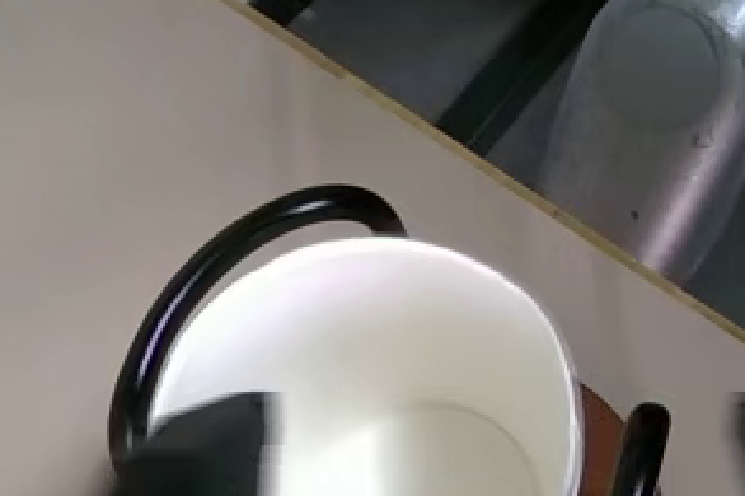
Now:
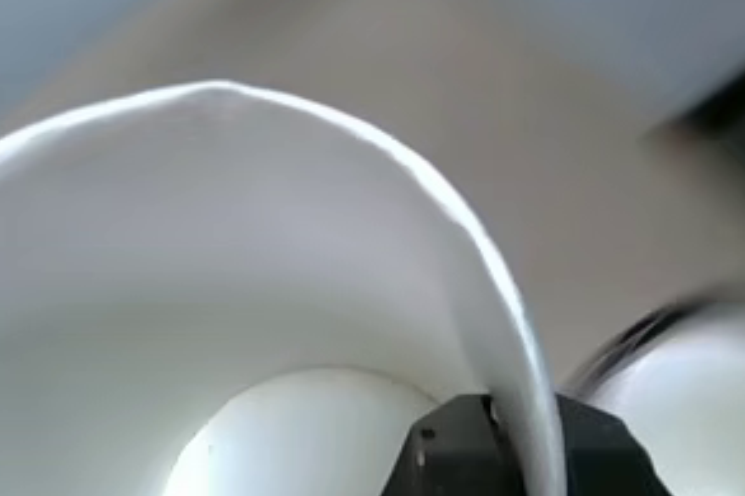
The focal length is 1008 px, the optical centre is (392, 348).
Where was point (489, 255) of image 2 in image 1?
moved
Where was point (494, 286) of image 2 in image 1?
moved
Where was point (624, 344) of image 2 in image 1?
[215, 255]
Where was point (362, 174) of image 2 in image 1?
moved
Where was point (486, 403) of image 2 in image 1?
on the gripper
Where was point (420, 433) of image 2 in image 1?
on the gripper
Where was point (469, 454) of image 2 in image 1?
on the gripper
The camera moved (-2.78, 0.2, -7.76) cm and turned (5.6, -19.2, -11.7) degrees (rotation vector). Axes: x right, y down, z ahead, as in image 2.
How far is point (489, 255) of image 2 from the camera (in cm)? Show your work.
Match in image 1: it moved, so can't triangulate
Estimated depth ~ 7.9 cm
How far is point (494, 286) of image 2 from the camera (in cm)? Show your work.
Match in image 1: it moved, so can't triangulate
Estimated depth ~ 8.0 cm
